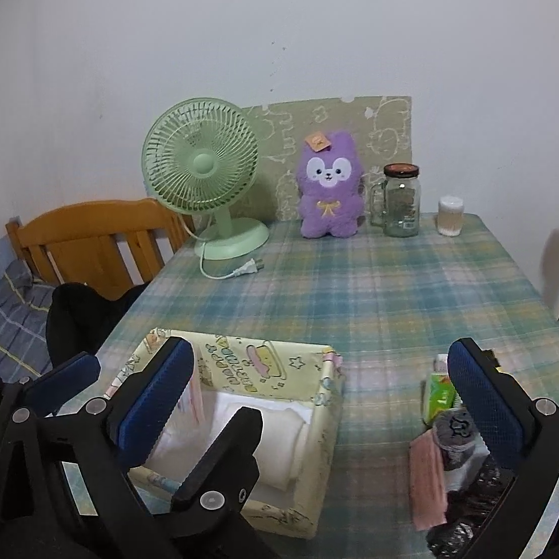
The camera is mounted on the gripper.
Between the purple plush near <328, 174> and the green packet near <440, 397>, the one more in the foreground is the green packet.
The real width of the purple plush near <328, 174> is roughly 5 in.
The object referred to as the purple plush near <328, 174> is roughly 9 in long.
